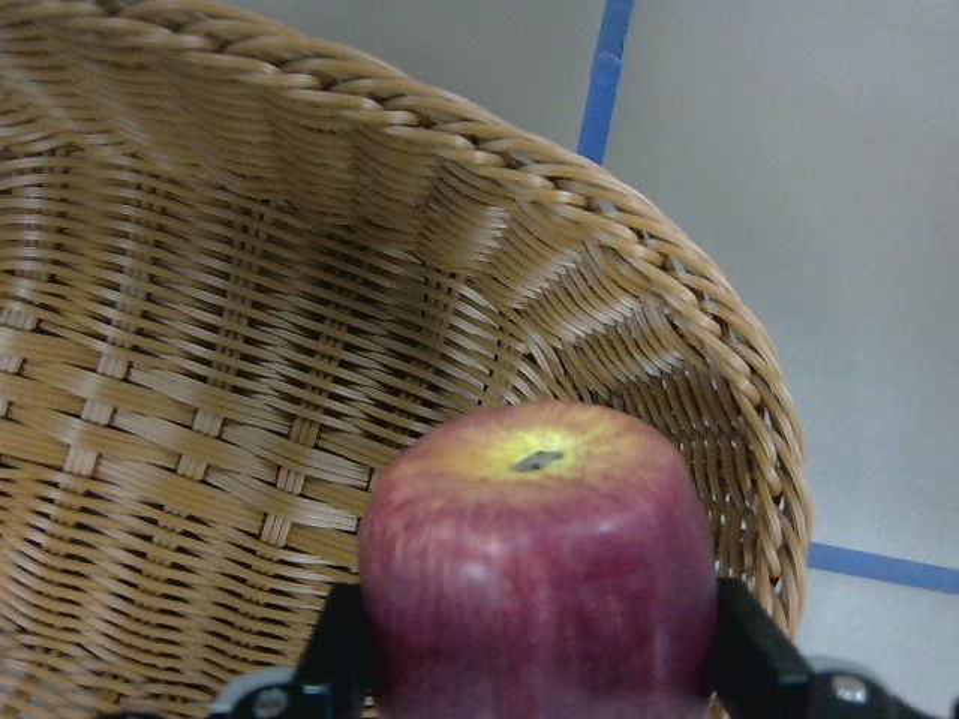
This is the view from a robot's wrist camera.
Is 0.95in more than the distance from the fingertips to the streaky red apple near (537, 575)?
no
